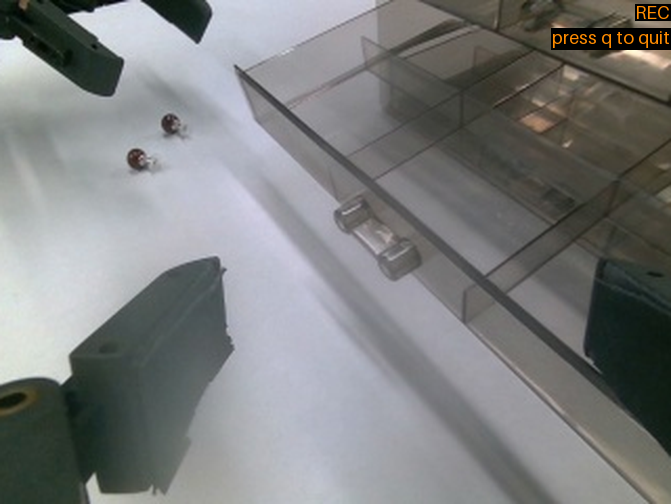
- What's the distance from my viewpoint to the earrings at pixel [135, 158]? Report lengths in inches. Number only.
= 10.0
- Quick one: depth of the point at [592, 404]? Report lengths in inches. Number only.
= 3.1
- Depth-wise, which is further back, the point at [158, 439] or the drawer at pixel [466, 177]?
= drawer at pixel [466, 177]
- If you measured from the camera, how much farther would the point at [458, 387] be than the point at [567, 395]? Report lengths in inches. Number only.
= 2.7
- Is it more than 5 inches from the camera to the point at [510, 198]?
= Yes.
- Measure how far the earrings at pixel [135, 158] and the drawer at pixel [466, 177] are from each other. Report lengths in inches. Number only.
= 7.0
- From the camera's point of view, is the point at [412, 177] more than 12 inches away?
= No.
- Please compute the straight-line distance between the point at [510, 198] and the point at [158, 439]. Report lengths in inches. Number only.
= 7.2
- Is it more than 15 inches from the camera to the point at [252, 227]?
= No.
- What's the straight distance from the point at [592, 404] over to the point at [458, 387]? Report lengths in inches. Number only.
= 3.0
